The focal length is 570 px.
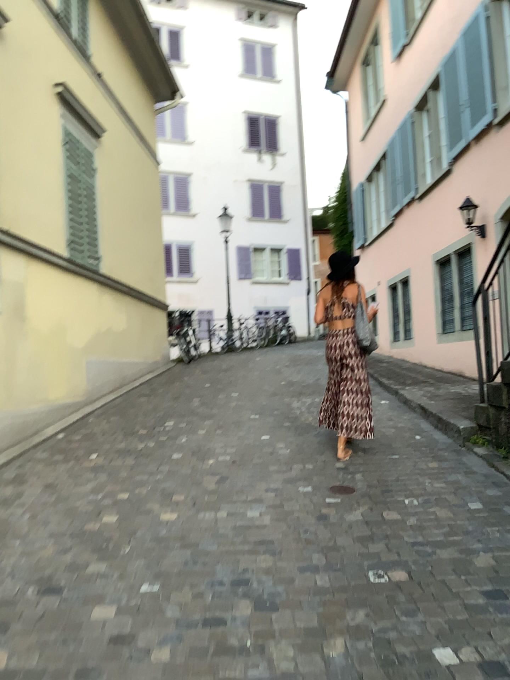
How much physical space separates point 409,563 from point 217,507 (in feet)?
4.08

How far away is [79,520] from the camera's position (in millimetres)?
3387

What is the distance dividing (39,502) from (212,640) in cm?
193

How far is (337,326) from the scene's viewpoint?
4.73 meters

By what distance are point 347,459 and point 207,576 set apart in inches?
77.5

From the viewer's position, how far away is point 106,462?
448 cm

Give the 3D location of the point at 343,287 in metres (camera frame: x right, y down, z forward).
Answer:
(0.73, -0.38, 4.68)

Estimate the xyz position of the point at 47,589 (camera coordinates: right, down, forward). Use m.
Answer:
(-0.95, 1.18, 2.61)

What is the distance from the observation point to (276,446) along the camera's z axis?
4.87 meters

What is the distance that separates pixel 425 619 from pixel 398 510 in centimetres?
111

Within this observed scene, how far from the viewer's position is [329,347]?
4.77 meters

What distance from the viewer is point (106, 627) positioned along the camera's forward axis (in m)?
2.32

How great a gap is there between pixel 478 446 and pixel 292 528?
212 centimetres

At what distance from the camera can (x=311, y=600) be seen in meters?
2.50

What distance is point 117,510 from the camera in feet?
11.6

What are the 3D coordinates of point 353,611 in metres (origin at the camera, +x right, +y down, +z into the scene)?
(0.42, 1.18, 2.41)

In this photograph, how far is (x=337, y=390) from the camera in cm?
474
